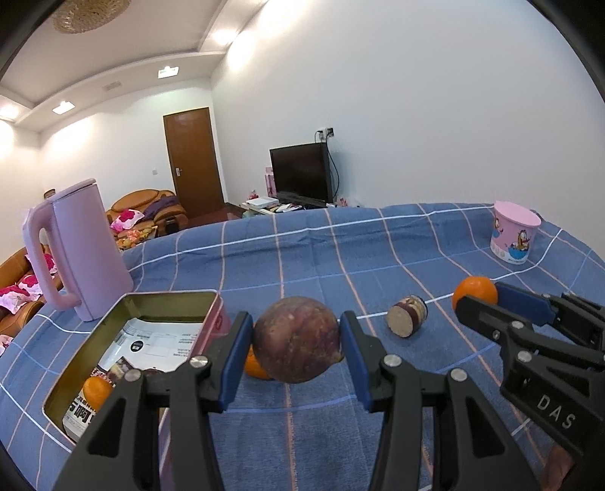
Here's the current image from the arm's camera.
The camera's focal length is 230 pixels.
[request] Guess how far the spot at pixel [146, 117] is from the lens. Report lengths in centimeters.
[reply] 282 cm
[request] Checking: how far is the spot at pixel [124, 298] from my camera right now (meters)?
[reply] 0.23 m
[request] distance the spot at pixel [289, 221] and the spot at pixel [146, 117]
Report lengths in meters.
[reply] 4.27 m
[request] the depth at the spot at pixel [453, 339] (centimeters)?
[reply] 18 cm
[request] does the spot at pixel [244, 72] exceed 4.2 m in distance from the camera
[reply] no
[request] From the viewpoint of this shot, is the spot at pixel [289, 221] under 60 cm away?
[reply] yes
